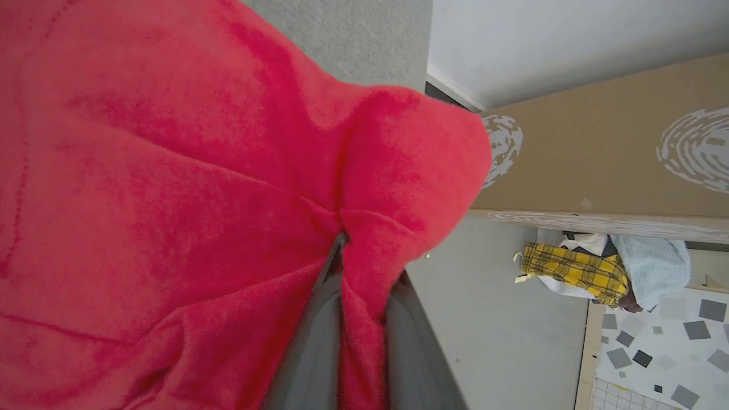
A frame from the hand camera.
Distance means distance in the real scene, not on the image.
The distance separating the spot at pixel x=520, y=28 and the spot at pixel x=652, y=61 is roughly 240 mm.
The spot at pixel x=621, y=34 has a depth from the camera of 430 mm.
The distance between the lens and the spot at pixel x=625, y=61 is 469 mm.
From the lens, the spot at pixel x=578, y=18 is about 425 mm away.
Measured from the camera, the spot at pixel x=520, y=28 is 471 mm away.
